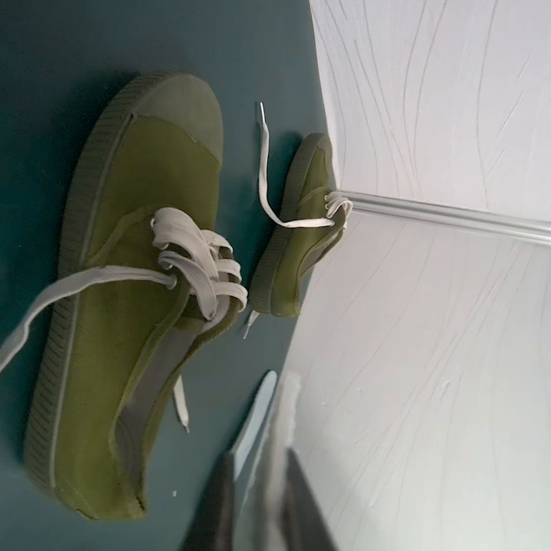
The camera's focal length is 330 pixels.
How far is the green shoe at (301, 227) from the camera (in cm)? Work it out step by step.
True size ≈ 22.8 cm
Edges: (296, 314), (307, 137)
Apparent size = √((307 - 296)² + (314 - 137)²) = 177 px
Depth = focal length × true size / apparent size = 330 × 22.8 / 177 = 42.5 cm
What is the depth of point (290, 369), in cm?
72.0
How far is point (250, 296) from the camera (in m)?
0.418
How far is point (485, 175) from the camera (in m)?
0.577
